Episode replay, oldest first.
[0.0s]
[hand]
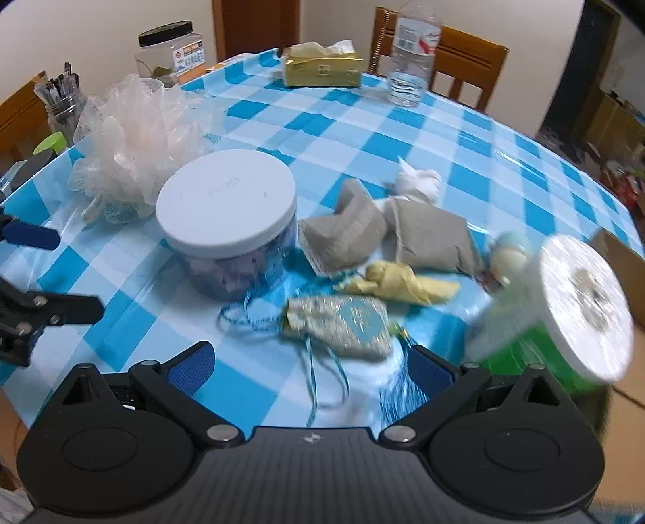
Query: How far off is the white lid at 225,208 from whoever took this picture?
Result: around 0.174 m
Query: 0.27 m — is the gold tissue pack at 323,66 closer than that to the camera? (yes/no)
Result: no
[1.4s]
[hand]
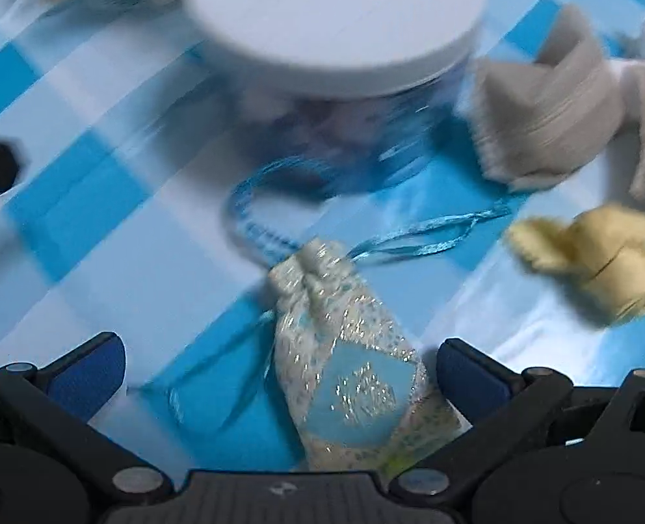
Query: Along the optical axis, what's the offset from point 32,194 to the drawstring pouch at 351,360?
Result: around -0.045 m
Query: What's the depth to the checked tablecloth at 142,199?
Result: around 0.177 m
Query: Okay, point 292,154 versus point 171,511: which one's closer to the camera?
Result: point 171,511
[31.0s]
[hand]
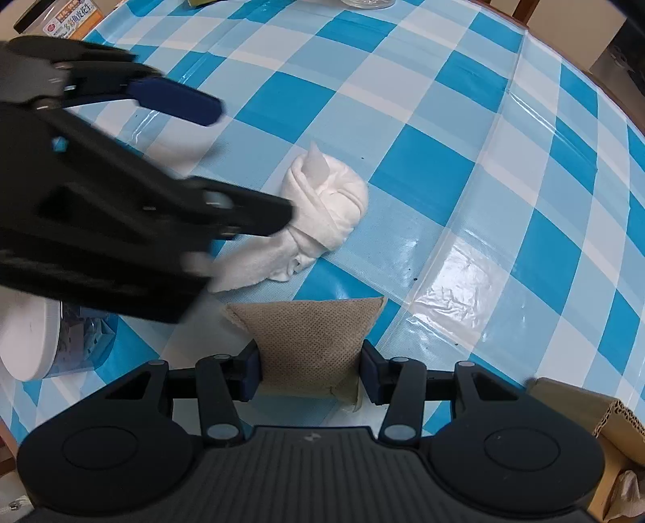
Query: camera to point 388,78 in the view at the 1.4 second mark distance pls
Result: around 0.117 m
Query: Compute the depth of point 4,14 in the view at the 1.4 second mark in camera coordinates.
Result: around 0.225 m
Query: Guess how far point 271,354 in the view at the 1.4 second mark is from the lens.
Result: around 0.156 m
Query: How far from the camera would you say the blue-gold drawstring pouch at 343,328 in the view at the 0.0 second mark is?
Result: around 0.185 m
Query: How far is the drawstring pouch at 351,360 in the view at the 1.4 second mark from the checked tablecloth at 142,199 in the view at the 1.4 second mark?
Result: around 0.102 m
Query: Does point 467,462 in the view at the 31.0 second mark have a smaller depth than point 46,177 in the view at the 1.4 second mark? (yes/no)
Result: yes
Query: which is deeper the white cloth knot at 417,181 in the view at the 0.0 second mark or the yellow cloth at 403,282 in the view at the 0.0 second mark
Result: the white cloth knot
